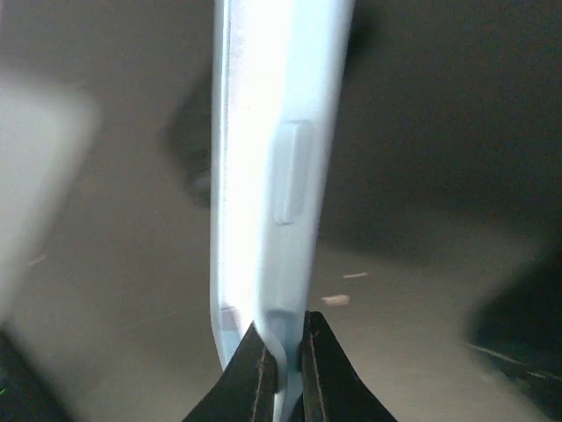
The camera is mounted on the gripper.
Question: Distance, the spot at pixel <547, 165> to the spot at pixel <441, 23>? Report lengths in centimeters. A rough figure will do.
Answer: 8 cm

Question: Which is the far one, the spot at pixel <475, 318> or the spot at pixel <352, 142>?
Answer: the spot at pixel <352, 142>

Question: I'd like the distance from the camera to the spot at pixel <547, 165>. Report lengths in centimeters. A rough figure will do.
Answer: 13 cm

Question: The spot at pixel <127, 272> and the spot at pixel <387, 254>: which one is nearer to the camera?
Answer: the spot at pixel <387, 254>

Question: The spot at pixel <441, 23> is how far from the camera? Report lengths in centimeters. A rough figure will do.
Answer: 16 cm

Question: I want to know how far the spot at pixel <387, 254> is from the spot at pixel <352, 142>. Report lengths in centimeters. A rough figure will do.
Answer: 6 cm

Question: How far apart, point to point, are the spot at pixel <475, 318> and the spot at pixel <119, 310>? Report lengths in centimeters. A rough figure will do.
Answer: 27 cm

